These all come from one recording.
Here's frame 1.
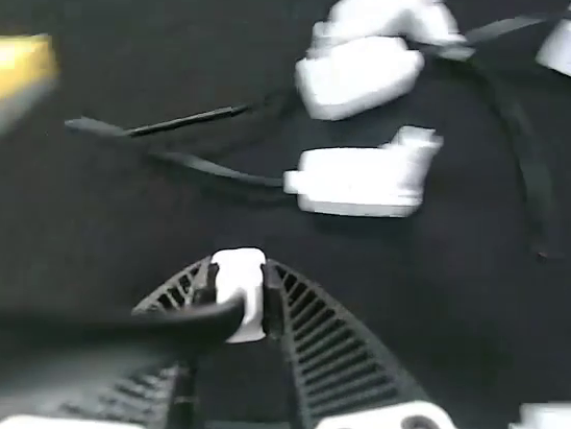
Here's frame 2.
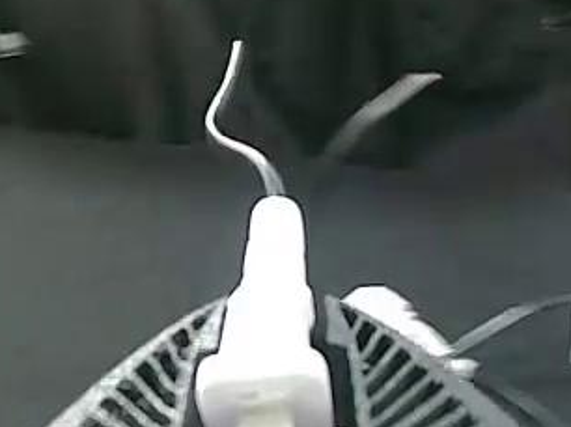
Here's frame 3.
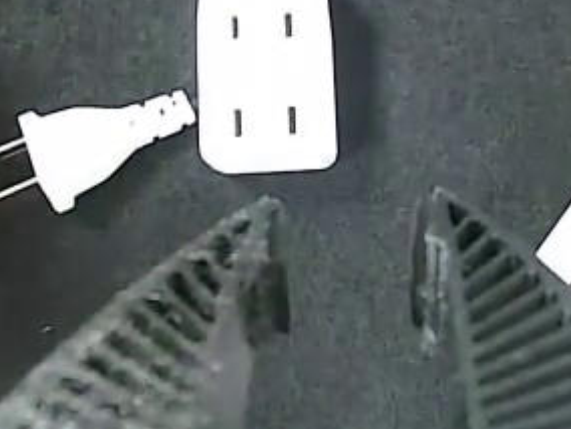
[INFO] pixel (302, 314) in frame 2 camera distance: 4.8 inches
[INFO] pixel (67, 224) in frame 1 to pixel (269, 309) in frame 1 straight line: 6.2 inches
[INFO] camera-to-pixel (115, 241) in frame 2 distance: 19.3 inches
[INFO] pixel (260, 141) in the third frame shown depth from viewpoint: 7.7 inches
